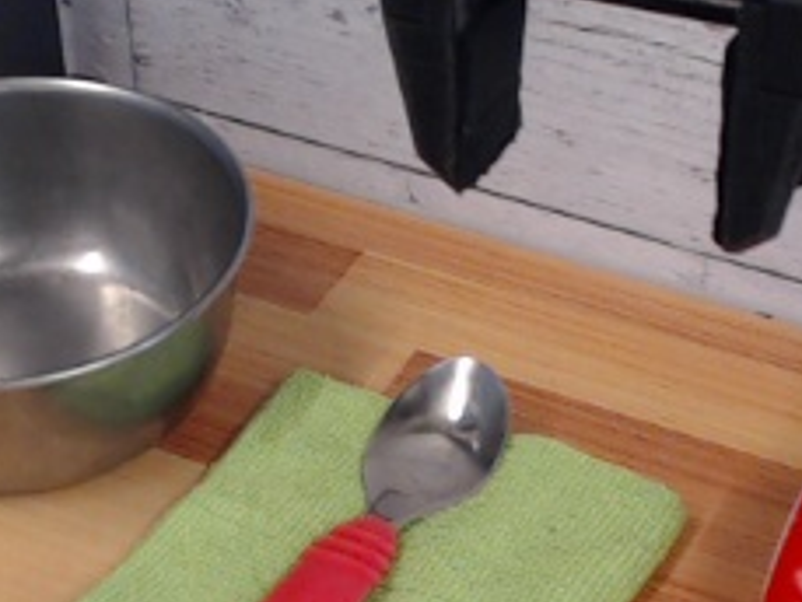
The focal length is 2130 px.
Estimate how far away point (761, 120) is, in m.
0.342
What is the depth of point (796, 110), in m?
0.338
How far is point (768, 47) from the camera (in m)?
0.333
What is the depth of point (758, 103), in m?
0.340
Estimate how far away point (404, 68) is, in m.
0.370
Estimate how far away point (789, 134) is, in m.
0.341
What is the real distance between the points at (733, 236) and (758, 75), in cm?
3.2
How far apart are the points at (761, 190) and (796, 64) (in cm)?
2.5
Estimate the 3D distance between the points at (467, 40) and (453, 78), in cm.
0.7
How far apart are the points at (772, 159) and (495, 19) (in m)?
0.061
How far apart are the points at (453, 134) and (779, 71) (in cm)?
6.4
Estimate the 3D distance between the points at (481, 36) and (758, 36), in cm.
5.8
